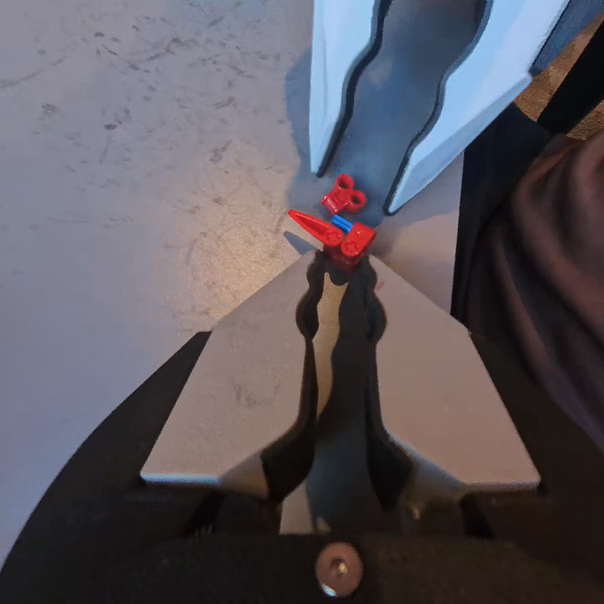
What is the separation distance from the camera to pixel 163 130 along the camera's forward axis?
157 mm

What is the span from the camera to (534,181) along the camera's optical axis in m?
0.238

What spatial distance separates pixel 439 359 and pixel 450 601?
0.155 feet

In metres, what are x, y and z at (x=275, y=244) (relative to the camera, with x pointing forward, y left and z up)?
(0.154, 0.009, 0.023)

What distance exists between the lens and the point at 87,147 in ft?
0.496

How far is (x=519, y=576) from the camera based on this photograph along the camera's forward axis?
0.047 meters

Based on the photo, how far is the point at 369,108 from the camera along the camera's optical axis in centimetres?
17.5

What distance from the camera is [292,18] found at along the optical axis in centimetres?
17.9

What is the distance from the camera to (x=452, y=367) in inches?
3.25

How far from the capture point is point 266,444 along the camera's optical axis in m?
0.071

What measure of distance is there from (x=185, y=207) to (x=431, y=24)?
0.522ft

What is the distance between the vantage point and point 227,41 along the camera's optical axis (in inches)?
6.74

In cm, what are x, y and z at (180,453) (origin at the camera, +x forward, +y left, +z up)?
(7.1, 2.0, -2.6)

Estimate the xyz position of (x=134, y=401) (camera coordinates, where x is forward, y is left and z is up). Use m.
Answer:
(0.081, 0.032, -0.019)
